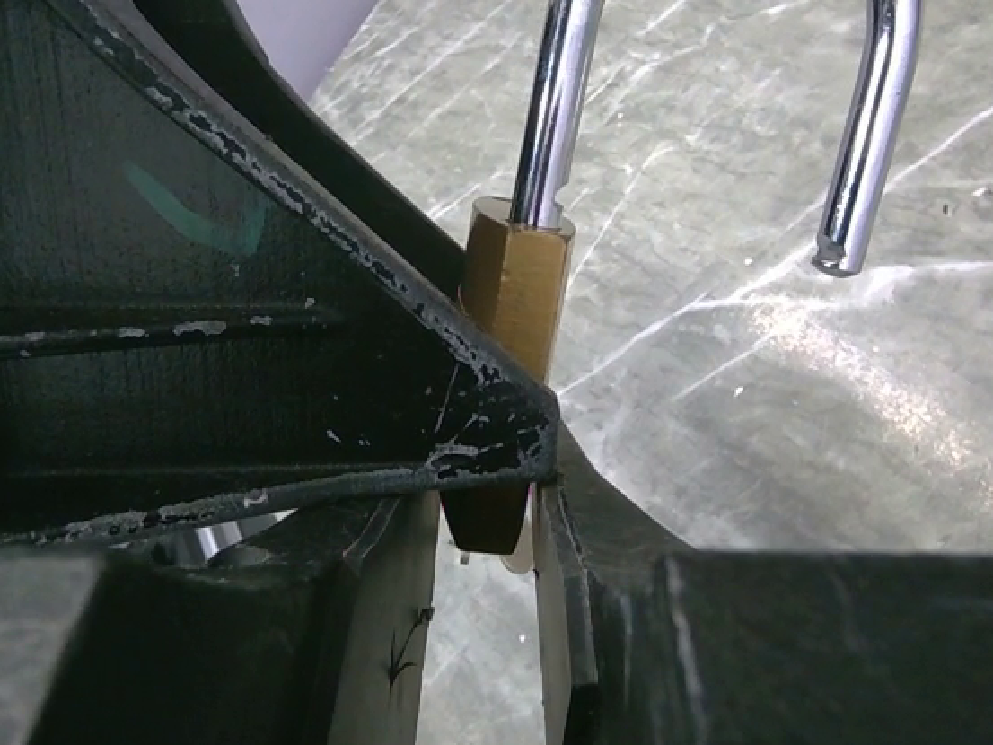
- distance from fingertips to the padlock @ (521, 237), in millimeters? Format: JSON
- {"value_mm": 62}
